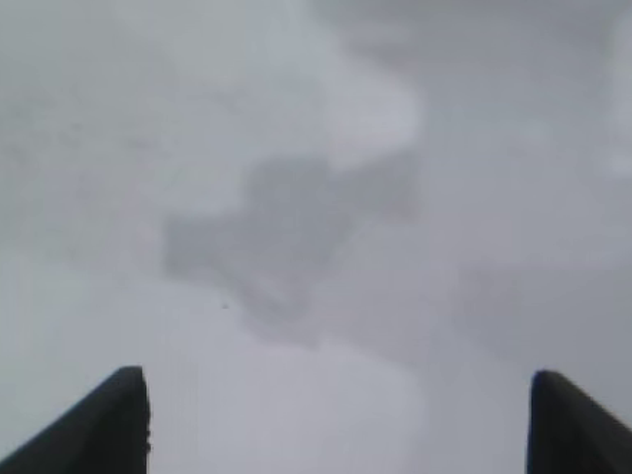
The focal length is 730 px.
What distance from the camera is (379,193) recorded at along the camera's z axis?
225 millimetres

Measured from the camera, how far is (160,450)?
0.856ft

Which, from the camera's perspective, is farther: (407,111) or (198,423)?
(198,423)

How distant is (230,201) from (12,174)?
0.248 ft

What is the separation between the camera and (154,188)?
24.1cm

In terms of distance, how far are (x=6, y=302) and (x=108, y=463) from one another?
6.94 inches

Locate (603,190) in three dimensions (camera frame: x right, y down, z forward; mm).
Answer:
(83, -14, 211)

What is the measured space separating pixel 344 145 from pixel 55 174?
0.320 feet

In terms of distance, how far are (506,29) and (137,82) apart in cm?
11.4

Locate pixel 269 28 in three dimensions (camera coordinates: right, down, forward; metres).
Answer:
(-0.014, -0.063, 0.223)

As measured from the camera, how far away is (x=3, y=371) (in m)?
0.27

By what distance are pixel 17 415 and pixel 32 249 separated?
2.46 inches

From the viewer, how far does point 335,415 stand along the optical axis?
0.24m

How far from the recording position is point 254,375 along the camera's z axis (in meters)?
0.25

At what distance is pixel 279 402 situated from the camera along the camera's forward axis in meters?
0.25

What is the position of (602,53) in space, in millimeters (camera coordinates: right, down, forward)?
(80, -51, 204)

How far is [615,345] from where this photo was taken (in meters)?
0.22

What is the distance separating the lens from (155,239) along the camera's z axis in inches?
9.63

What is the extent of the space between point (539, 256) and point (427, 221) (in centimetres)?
3.5

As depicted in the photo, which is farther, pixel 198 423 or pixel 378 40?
pixel 198 423

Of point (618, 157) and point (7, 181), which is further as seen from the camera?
point (7, 181)
